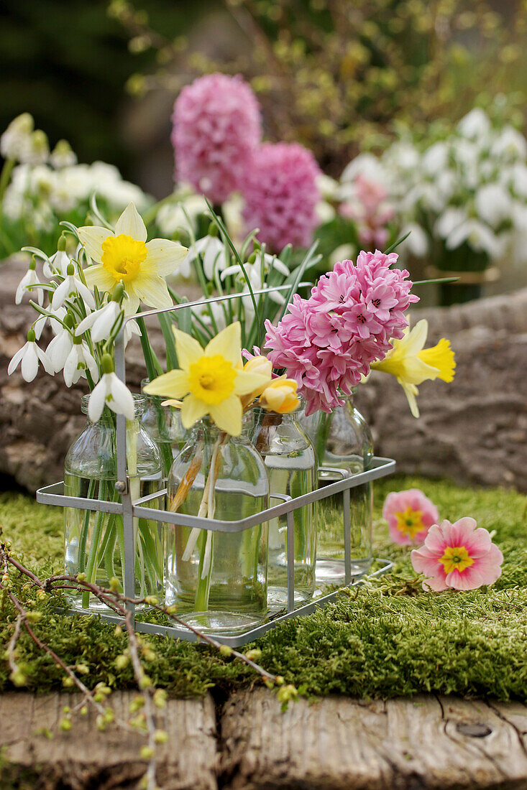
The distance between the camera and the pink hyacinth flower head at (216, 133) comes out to 0.958 metres.
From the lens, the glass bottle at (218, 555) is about 0.576 metres away.
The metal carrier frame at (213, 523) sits 0.549 metres from the camera.
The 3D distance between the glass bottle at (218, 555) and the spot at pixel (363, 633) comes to 0.083 metres.
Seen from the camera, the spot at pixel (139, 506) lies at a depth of 0.581 metres.
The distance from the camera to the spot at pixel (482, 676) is 0.565 metres.
